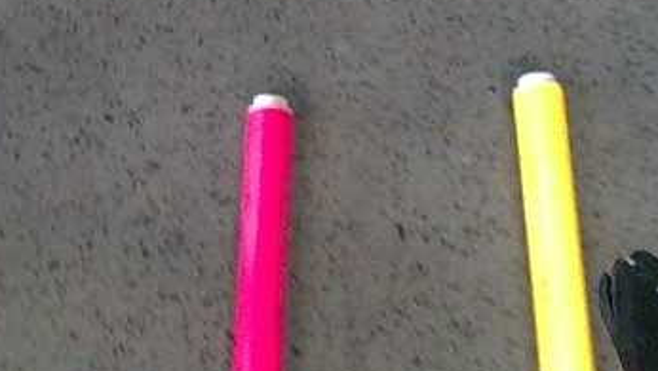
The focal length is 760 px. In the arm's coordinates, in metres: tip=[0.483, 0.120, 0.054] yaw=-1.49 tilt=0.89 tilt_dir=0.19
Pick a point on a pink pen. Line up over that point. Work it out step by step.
Pink pen: at (263, 284)
Going straight down, the gripper lands at: (300, 339)
Error right in the image: about -0.011 m
Error up in the image: about 0.016 m
Image right, in the arm's axes = (cos(yaw), sin(yaw)) = (cos(-1.49), sin(-1.49)) = (0.081, -0.997)
Image up, in the arm's axes = (-sin(yaw), cos(yaw)) = (0.997, 0.081)
Move = error right * image right + error up * image up = -0.011 * (0.081, -0.997) + 0.016 * (0.997, 0.081) = (0.015, 0.012) m
Target = tip + move = (0.483, 0.120) + (0.015, 0.012) = (0.498, 0.132) m
Length of the move = sqrt(0.015^2 + 0.012^2) = 0.019 m
Lined up to begin with (within 0.02 m)? 0.019 < 0.02, so yes
